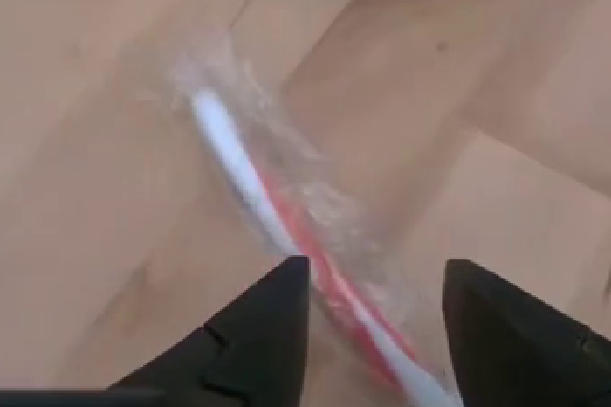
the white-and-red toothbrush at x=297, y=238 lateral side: left
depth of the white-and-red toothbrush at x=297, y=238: 0.14 m
